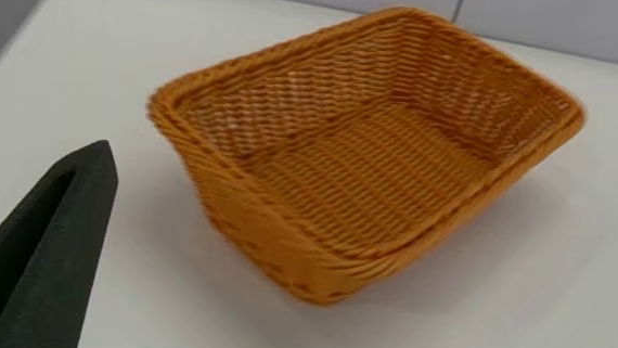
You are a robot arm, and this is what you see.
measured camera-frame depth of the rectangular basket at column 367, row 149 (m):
0.576
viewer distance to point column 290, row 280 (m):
0.427
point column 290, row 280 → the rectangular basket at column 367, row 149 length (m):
0.181
